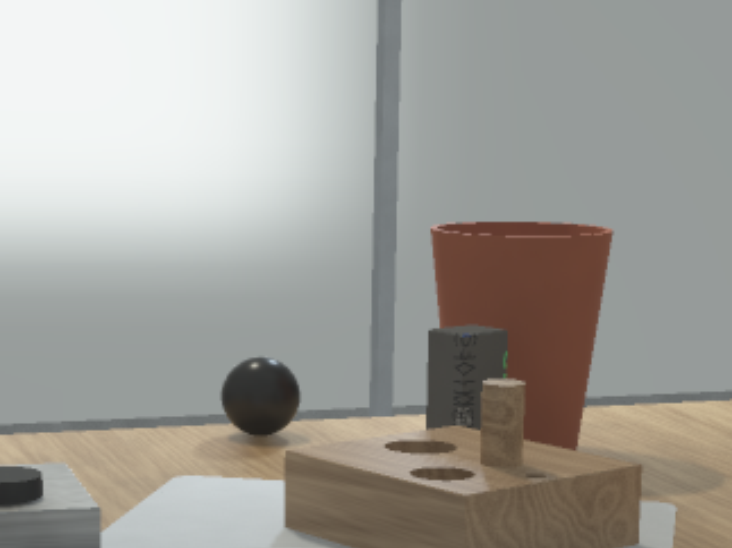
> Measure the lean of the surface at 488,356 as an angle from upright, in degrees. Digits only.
0
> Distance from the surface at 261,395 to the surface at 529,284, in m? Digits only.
0.147
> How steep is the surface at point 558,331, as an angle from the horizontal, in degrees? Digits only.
83
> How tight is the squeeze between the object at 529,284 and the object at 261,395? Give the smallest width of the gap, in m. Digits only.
0.074
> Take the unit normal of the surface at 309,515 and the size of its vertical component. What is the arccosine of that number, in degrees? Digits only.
90
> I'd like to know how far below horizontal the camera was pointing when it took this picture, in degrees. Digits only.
6
